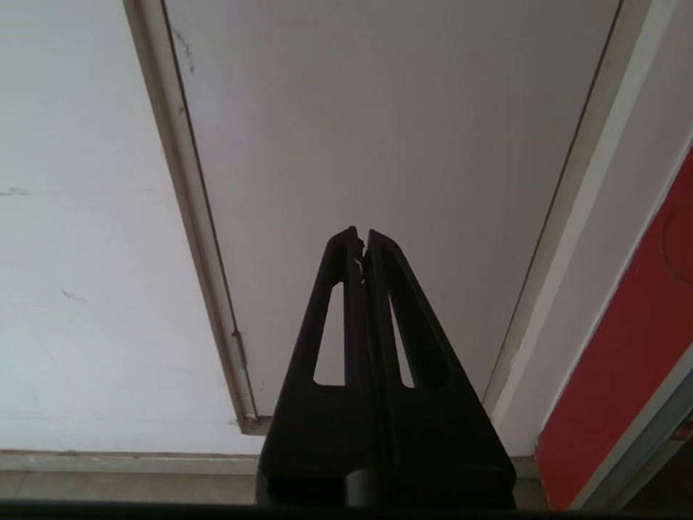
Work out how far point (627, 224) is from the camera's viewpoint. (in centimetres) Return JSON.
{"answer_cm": 65.5}
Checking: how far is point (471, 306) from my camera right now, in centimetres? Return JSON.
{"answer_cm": 81.0}
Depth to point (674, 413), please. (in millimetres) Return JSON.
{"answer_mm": 636}
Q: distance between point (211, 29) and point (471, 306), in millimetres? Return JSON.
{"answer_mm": 578}
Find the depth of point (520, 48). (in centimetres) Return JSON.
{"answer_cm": 54.1}
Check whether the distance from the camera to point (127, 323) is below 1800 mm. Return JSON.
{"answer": true}
